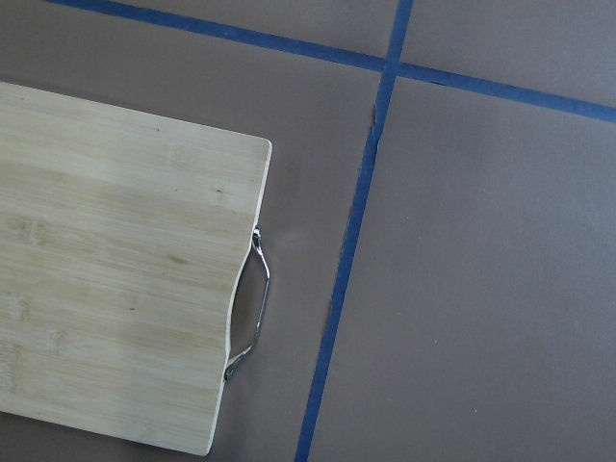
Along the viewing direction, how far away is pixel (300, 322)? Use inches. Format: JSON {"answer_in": 13.4}
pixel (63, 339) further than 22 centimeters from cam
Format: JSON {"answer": true}
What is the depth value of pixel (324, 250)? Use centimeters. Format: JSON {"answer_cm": 33.7}
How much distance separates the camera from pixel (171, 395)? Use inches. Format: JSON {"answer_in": 13.2}
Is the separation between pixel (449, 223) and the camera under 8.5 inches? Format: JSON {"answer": false}
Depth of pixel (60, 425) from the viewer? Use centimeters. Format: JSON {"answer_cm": 34.5}
